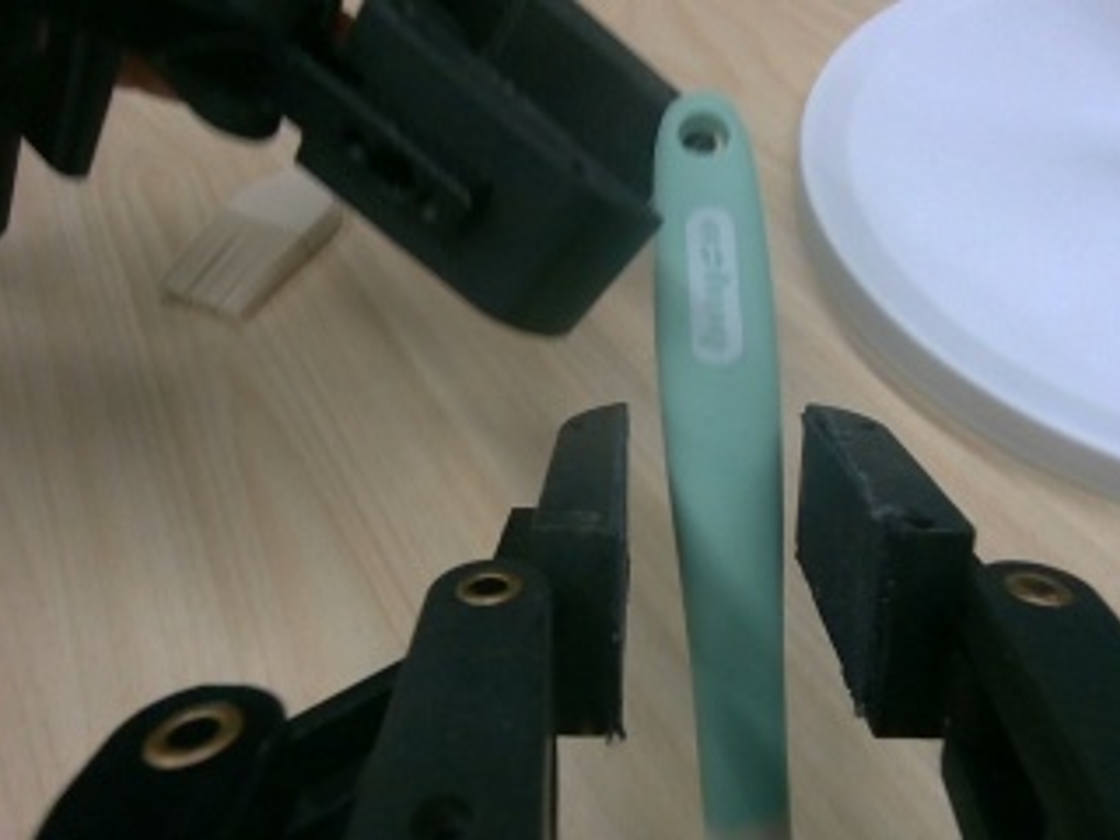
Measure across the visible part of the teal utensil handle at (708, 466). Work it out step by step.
True size ≈ 1.3 cm
Endpoints: (666, 469), (781, 463)
Apparent size = √((781 - 666)² + (469 - 463)²) = 115 px
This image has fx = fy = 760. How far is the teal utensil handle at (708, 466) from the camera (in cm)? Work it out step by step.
Distance from the camera = focal length × true size / apparent size = 760 × 1.3 / 115 = 8.6 cm
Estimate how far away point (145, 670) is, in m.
0.15
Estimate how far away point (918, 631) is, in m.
0.07
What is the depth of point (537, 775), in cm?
4.8
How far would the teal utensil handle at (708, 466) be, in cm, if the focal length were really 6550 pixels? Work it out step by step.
Distance from the camera = focal length × true size / apparent size = 6550 × 1.3 / 115 = 74.0 cm
